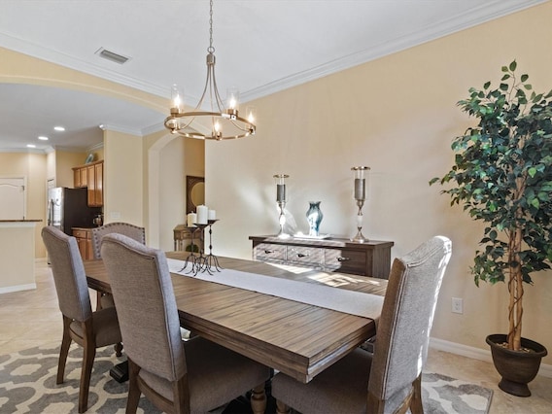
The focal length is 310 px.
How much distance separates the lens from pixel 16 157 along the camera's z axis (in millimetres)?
7310

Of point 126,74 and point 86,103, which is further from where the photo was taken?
point 86,103

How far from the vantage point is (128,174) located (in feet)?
18.5

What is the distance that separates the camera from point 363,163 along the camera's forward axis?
3085mm

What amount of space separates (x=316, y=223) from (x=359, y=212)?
48 centimetres

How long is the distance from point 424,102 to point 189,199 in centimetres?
478

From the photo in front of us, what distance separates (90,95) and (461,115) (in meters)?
4.23

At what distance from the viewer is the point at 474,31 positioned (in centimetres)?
250

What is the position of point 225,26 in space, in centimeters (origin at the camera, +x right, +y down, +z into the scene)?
(-42, -151, 263)

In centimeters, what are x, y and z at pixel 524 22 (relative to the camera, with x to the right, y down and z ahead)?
(181, -134, 231)

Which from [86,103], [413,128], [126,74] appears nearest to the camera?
[413,128]

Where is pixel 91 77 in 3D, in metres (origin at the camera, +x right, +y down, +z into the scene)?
(-1.98, -1.39, 3.34)

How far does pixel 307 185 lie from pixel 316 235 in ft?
2.11

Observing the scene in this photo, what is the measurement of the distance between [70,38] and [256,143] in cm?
215

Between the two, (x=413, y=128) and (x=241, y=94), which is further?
(x=241, y=94)

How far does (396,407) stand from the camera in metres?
1.20

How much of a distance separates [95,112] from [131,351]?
446cm

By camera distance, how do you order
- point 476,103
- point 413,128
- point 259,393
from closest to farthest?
point 259,393
point 476,103
point 413,128

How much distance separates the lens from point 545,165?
187 cm

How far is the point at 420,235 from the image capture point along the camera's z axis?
273cm

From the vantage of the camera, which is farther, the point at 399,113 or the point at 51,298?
the point at 51,298

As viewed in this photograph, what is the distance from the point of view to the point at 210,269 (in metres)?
2.18

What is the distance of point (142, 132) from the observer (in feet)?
18.8
